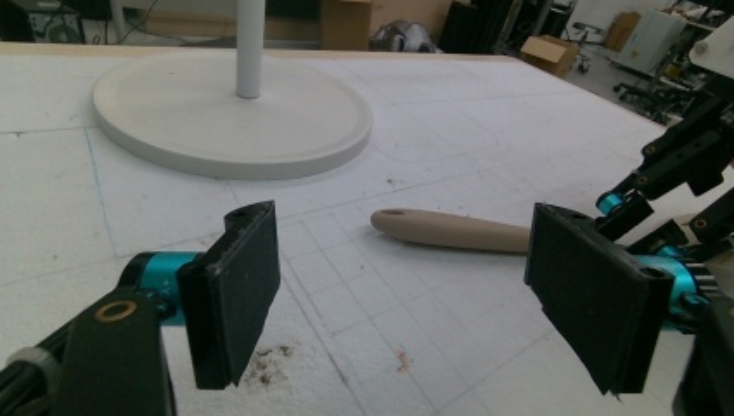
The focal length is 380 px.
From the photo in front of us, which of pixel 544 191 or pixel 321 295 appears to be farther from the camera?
pixel 544 191

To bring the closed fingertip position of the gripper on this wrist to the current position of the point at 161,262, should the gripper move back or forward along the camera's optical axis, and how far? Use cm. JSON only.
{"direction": "back", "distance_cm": 3.8}

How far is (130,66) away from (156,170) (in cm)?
14.4

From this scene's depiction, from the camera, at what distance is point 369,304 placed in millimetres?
182

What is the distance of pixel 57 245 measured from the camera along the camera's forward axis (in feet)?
0.56

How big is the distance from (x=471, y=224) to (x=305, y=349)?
0.387 ft

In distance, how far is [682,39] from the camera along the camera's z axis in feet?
11.00

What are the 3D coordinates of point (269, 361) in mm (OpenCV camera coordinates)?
(-39, 61, 149)

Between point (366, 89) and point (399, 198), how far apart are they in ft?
0.65

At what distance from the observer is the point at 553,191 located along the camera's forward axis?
311 mm

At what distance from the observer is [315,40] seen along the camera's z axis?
2.71 m

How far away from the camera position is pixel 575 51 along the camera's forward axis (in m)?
2.82

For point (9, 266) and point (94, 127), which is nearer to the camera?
point (9, 266)

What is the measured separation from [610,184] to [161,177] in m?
0.37

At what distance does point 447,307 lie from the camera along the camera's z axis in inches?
7.46

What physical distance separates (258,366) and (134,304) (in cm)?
9.5

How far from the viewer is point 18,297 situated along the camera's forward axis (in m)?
0.15

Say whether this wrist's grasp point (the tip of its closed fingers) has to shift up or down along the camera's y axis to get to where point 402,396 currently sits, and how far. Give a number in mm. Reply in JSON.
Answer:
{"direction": "down", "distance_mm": 67}

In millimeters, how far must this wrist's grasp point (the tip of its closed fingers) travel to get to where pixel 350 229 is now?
109

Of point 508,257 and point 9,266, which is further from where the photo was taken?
point 508,257

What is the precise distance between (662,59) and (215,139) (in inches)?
188.80

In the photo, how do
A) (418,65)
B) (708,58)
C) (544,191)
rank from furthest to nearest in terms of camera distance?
(418,65)
(544,191)
(708,58)

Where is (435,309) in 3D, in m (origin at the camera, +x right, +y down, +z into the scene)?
(0.034, 0.050, 0.187)

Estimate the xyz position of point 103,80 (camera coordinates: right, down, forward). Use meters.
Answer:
(-0.199, -0.096, 0.281)

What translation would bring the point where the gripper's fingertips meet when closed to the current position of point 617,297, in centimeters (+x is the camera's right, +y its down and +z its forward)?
(3.7, 0.9, -4.4)

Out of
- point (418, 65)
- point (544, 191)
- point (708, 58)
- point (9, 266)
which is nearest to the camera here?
point (9, 266)

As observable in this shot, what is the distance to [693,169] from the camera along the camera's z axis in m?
0.23
